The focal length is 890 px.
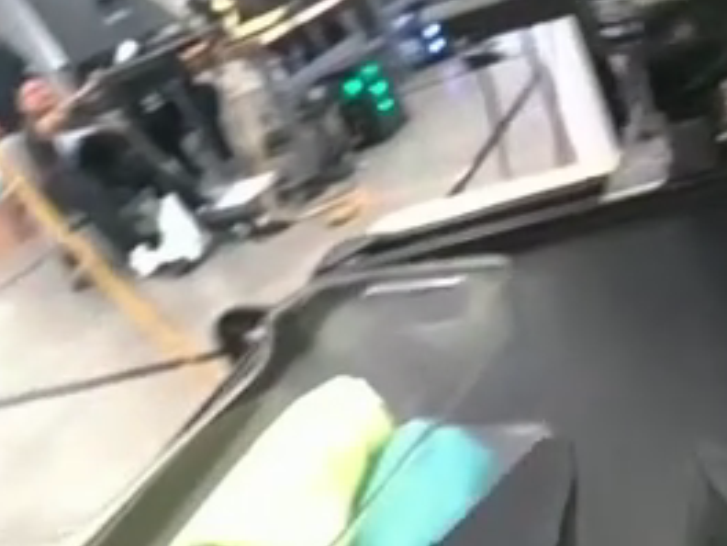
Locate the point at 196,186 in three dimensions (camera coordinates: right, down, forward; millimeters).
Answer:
(-883, -472, 5269)

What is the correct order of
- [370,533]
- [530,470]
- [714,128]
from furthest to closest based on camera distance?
[714,128]
[370,533]
[530,470]

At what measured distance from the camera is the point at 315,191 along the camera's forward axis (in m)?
5.067

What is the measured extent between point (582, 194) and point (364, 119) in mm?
4827

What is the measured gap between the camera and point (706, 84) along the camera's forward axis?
0.684 m

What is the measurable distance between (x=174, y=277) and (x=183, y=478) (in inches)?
166.47

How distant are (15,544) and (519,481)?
9.908 ft

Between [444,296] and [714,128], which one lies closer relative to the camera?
[444,296]

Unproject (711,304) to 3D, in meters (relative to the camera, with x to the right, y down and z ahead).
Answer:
(0.229, 0.020, 0.559)

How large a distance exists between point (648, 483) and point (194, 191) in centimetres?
496.1

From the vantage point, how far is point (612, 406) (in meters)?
0.508

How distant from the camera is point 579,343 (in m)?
0.594

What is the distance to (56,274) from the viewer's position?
568.3cm

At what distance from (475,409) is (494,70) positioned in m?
5.076

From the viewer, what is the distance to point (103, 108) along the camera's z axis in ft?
16.787

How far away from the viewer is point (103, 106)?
5119mm

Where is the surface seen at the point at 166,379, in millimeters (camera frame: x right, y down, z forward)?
(-710, 402, 3527)

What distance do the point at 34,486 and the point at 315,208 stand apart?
213.8 centimetres

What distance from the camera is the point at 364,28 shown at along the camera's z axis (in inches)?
219.98

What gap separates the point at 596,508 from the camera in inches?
17.14

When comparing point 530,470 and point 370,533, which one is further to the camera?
point 370,533

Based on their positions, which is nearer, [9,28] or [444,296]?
[444,296]

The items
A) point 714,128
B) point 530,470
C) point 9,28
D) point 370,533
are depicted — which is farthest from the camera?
point 9,28
